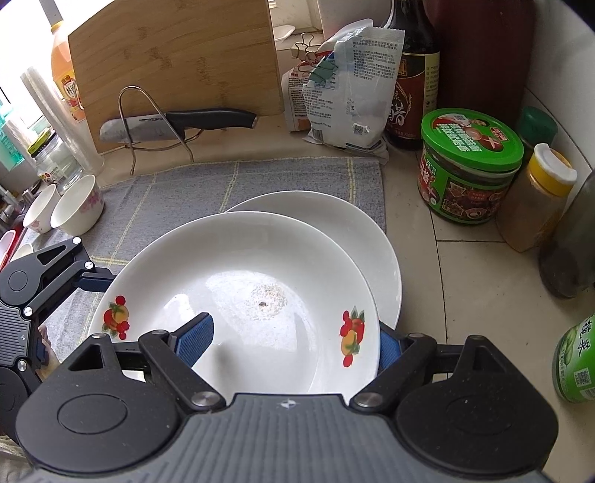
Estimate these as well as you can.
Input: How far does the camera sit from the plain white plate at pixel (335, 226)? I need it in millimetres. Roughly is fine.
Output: roughly 203 mm
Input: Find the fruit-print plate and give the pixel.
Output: (238, 282)
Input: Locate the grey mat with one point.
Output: (207, 186)
